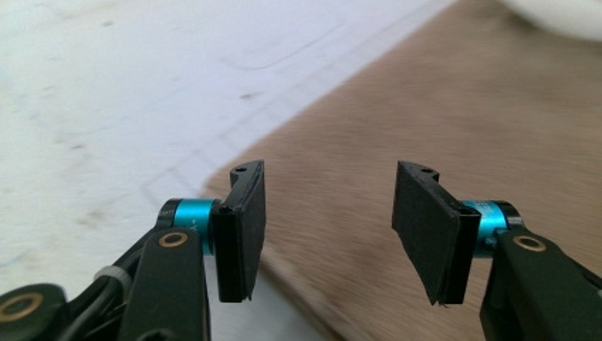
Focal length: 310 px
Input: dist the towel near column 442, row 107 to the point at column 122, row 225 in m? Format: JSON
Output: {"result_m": 0.236}
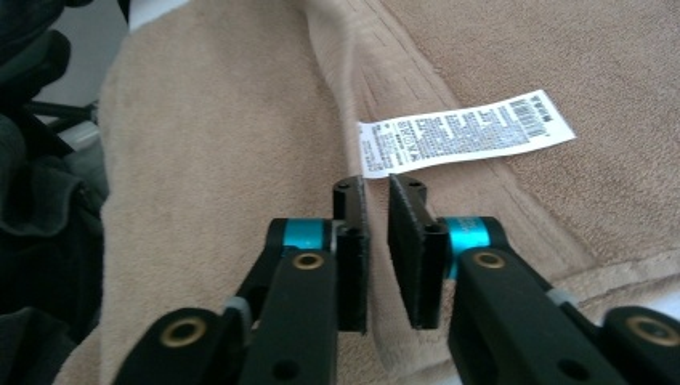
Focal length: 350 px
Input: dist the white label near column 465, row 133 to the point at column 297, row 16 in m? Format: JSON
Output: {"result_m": 0.168}
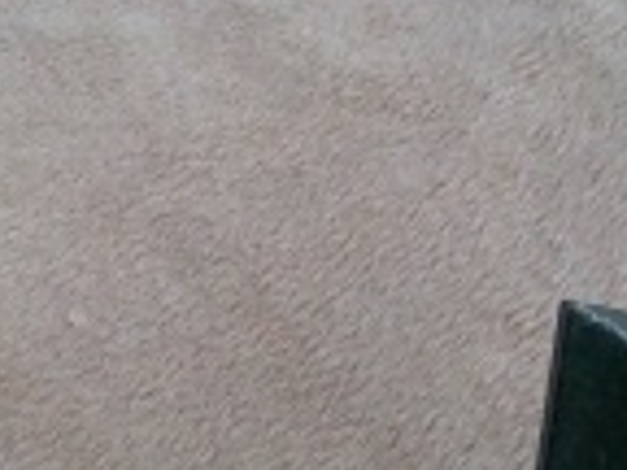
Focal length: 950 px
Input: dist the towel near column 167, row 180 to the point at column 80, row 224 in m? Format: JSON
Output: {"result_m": 0.024}
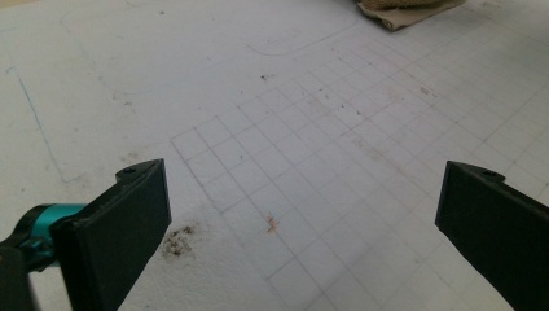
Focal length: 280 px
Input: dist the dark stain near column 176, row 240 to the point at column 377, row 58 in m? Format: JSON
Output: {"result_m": 0.244}
